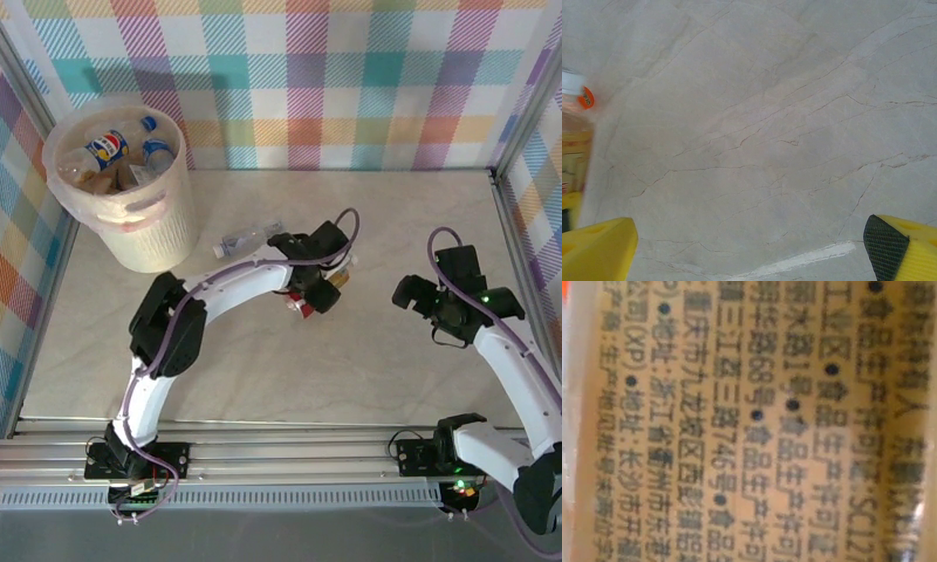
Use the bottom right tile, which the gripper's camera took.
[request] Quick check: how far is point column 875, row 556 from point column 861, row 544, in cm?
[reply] 0.2 cm
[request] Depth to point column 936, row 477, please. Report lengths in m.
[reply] I'd estimate 0.047 m.
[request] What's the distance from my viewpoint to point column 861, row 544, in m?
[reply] 0.047 m or so.
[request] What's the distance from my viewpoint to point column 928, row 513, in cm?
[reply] Estimated at 4.7 cm.
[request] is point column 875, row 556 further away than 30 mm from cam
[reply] Yes
